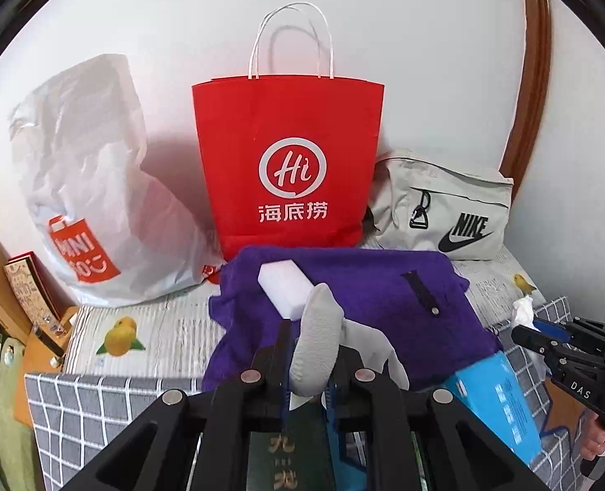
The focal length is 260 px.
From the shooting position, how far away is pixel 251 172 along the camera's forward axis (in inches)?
12.09

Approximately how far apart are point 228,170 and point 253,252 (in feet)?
0.414

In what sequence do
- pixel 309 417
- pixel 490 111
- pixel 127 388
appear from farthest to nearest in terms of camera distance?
pixel 490 111, pixel 127 388, pixel 309 417

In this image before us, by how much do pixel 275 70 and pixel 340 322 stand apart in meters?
0.389

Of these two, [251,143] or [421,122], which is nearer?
[251,143]

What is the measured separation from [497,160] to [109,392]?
92.0cm

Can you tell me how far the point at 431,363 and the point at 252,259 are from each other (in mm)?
283

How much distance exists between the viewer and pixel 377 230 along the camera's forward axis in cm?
44.6

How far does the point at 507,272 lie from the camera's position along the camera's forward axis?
1.367ft

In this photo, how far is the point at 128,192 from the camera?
213 millimetres

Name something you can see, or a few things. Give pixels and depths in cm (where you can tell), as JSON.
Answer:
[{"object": "white plastic bag", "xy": [103, 203], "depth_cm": 19.6}, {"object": "red paper bag", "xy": [289, 161], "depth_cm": 30.4}, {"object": "grey glove", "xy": [316, 360], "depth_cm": 8.3}, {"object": "tissue", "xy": [523, 310]}]

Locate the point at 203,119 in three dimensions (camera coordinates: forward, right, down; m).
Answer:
(0.253, -0.114, -0.148)

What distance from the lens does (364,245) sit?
0.456m

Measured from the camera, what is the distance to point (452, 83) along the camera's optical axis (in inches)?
14.85

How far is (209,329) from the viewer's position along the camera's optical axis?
0.304 meters

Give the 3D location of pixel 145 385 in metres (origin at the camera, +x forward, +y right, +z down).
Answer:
(0.215, -0.180, 0.155)

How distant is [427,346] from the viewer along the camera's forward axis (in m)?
0.287

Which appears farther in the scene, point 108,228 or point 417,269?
point 417,269
